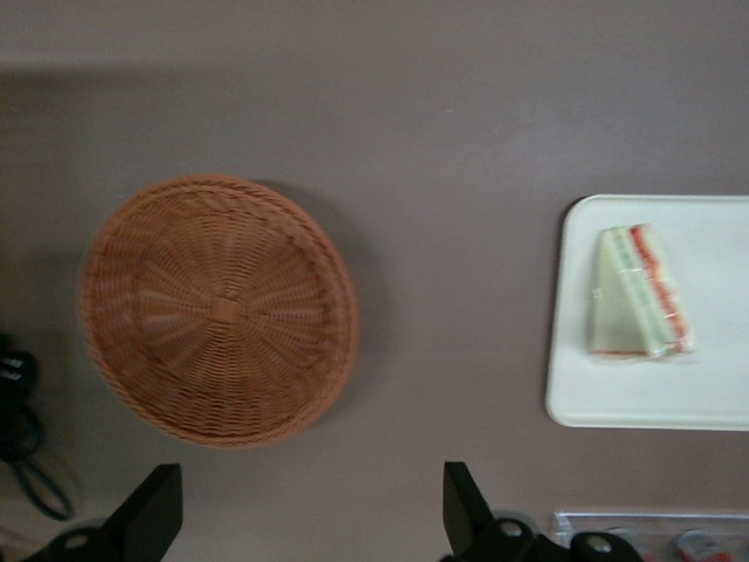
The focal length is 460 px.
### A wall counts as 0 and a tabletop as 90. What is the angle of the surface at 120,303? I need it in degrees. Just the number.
33

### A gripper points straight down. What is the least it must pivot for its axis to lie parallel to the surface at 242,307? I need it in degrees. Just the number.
87

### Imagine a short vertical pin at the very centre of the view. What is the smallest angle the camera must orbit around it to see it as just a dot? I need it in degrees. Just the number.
12

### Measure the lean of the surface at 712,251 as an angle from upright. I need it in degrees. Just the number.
90

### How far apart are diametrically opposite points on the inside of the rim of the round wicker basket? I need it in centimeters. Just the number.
27.5

